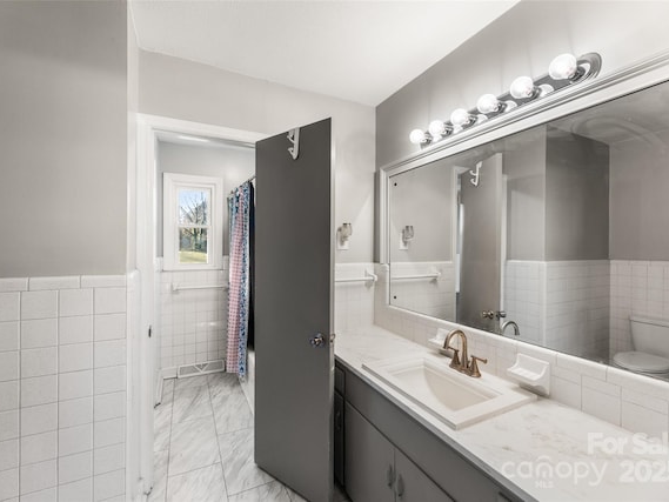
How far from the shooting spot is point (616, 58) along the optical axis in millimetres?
1017

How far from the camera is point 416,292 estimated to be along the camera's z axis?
197 centimetres

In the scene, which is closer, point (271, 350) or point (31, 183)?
point (31, 183)

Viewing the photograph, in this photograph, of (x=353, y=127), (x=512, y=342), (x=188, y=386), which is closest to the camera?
(x=512, y=342)

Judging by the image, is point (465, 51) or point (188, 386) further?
point (188, 386)

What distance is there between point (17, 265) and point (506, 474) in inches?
72.1

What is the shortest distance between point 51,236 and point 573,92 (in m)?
2.15

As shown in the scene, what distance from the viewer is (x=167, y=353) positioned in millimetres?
2914

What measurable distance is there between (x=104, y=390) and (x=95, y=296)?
16.4 inches

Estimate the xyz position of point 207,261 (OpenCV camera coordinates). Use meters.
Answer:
(-1.40, 0.12, 3.18)

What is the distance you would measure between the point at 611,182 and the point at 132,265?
2.08m

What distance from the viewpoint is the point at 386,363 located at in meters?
1.46

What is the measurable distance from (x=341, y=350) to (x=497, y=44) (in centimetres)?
179

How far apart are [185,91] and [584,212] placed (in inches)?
84.0

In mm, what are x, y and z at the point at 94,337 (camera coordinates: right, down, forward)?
(-1041, 378, 1245)

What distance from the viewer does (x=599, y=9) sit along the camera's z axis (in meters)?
1.06

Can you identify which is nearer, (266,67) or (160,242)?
(266,67)

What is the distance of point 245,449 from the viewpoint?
1933 millimetres

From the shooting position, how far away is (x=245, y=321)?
2594 millimetres

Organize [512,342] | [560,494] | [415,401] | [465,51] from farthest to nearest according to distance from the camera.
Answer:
[465,51] → [512,342] → [415,401] → [560,494]

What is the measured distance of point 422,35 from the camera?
1548 mm

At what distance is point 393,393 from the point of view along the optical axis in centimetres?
119

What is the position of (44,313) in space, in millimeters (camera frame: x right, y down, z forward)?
(-1185, 255, 1169)
